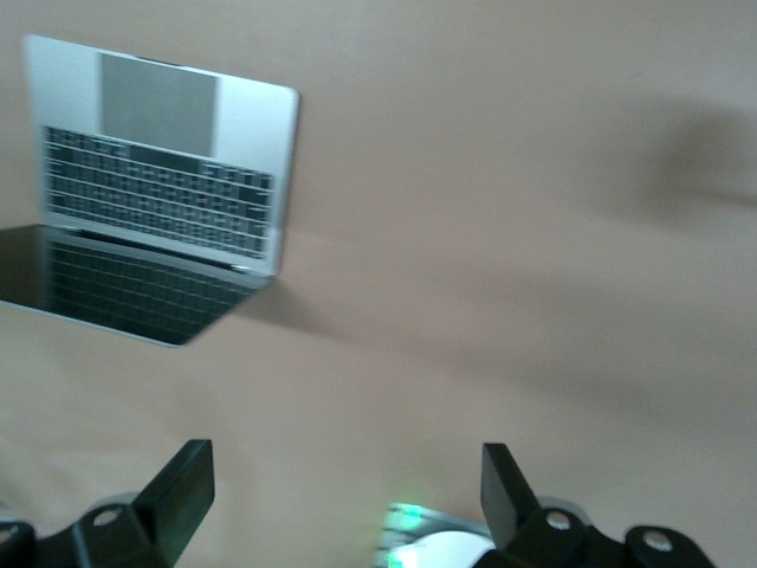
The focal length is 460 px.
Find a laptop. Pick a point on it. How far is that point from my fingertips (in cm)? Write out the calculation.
Where the fingertips would meet: at (351, 452), depth ≈ 16.4 cm
Laptop: at (163, 159), depth ≈ 51.2 cm
Ahead = object depth - fingertip depth = 51.2 - 16.4 = 34.8 cm
Right of the fingertips ≈ -23.4 cm
Down from the fingertips ≈ -20.2 cm
Distance = sqrt(ahead^2 + right^2 + down^2) = sqrt(34.8^2 + (-23.4)^2 + (-20.2)^2) = 46.5 cm
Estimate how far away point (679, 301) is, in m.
0.500
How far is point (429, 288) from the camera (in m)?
0.530
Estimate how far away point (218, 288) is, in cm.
48.5
